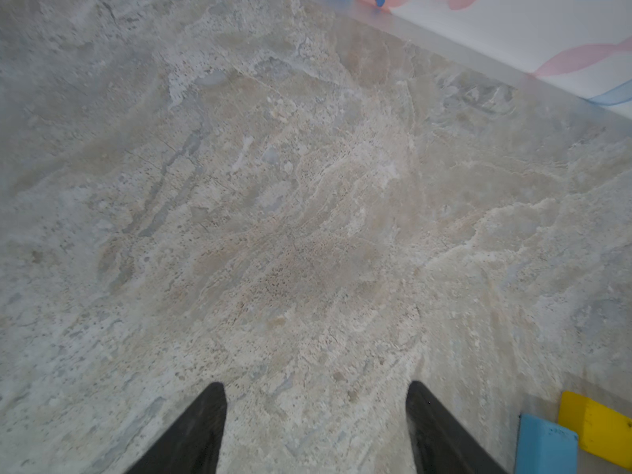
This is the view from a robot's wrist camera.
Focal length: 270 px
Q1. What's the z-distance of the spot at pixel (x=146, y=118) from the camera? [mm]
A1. About 162 mm.

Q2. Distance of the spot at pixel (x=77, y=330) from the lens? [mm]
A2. About 136 mm.

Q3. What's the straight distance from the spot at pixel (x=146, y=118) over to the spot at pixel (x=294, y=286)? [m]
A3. About 0.13 m.

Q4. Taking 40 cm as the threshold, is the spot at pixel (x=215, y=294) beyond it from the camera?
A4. No.

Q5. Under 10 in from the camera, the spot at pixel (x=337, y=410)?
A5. Yes.

